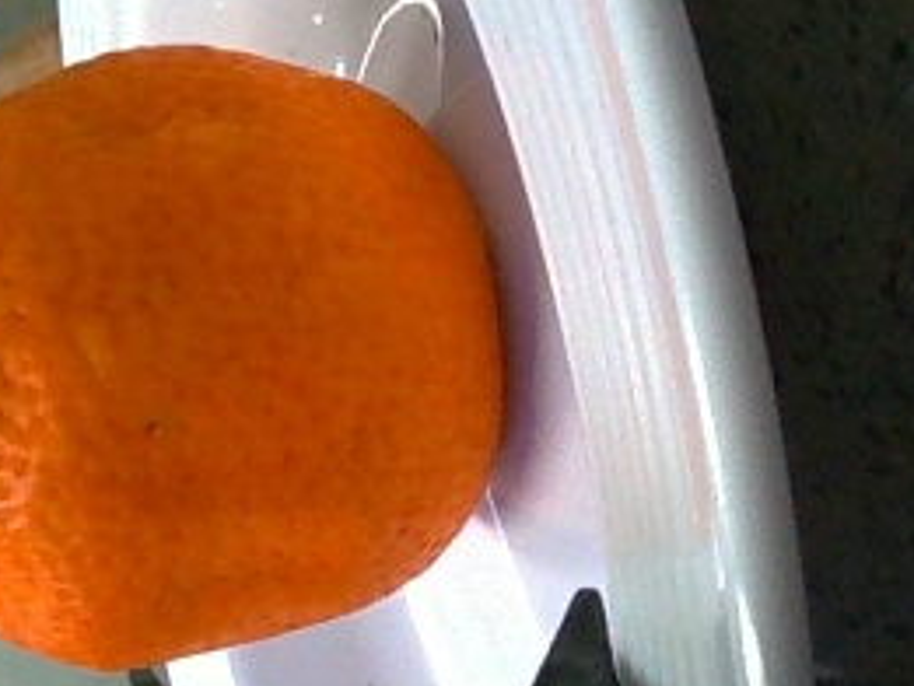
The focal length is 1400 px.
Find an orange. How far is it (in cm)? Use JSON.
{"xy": [183, 306], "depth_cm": 13.1}
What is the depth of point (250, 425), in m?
0.134
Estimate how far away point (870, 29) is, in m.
0.120
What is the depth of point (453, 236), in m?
0.154
